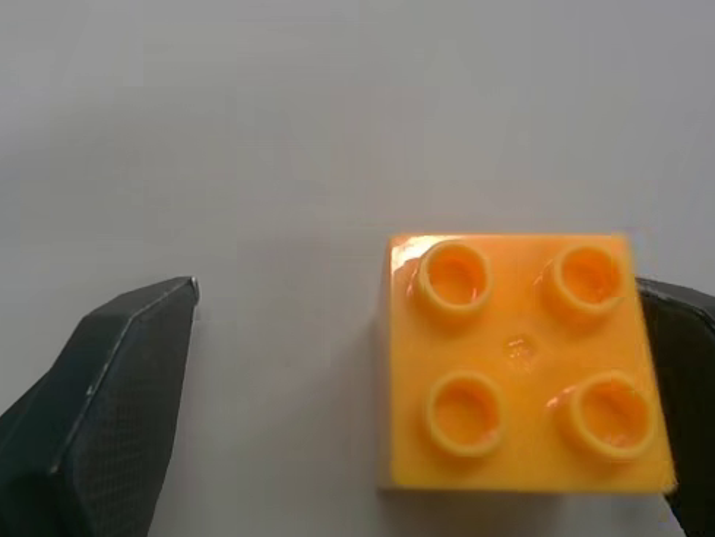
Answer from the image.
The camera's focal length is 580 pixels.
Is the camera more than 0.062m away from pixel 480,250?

Yes

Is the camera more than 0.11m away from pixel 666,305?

No

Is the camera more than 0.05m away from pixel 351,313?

Yes

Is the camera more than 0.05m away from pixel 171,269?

Yes

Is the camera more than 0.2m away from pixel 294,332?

No

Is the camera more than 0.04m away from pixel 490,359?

Yes

